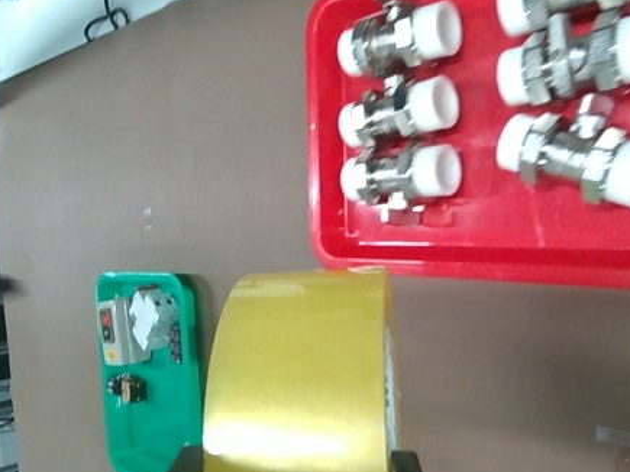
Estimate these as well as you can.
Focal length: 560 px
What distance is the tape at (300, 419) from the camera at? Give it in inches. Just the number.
5.6

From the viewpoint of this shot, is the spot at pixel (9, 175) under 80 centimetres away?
no

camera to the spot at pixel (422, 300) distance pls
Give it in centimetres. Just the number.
50.8

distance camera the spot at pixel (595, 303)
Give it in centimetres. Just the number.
39.9

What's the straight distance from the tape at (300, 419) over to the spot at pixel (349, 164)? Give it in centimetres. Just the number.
38.6

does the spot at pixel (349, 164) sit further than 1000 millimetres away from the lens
no

